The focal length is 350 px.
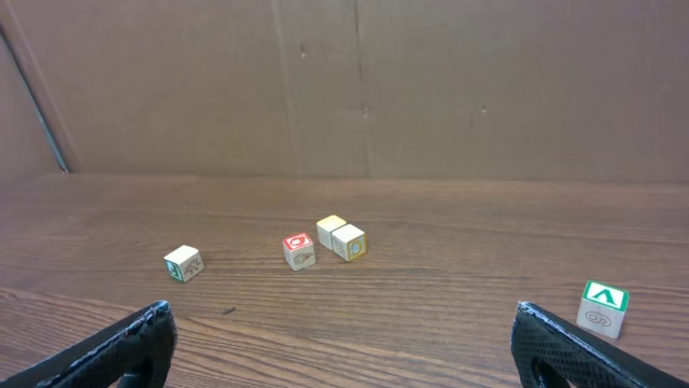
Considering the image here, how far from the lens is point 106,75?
2.492 feet

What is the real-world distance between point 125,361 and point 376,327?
286mm

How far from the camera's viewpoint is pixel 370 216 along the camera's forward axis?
527mm

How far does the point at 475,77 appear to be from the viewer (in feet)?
1.761

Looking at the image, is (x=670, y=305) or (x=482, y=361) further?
(x=670, y=305)

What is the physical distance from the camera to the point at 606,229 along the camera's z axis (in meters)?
0.432

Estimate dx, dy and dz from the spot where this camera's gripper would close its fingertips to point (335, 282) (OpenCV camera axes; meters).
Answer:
(-0.007, 0.068, 0.302)

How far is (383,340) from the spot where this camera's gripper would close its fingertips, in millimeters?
247

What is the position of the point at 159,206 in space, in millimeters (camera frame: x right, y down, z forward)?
(-335, 26, 642)

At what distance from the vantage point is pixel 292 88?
0.632 meters

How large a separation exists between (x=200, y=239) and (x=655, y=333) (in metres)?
0.527

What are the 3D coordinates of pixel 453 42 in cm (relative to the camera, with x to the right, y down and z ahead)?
(16.9, -22.6, 52.5)

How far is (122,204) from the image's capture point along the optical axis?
26.44 inches

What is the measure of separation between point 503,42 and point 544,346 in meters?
0.532

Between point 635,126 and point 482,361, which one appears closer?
point 482,361

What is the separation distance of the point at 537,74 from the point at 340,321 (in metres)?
0.450

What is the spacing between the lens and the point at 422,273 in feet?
1.298

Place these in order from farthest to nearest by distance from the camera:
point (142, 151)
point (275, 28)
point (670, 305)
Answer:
point (142, 151) → point (275, 28) → point (670, 305)

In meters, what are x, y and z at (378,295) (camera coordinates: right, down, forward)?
(0.039, 0.109, 0.371)

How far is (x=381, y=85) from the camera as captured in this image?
584mm

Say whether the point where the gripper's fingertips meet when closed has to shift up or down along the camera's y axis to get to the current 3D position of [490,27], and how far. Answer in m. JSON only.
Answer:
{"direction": "up", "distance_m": 0.274}

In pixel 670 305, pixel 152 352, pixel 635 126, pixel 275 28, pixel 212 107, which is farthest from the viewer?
pixel 212 107

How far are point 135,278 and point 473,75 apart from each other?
0.558 m

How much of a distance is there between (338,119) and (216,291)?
362 millimetres

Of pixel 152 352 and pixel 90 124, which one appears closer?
pixel 152 352

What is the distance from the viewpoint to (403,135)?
0.608 m

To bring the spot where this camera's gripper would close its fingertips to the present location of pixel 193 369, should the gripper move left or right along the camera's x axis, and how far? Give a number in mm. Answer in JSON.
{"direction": "left", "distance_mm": 132}
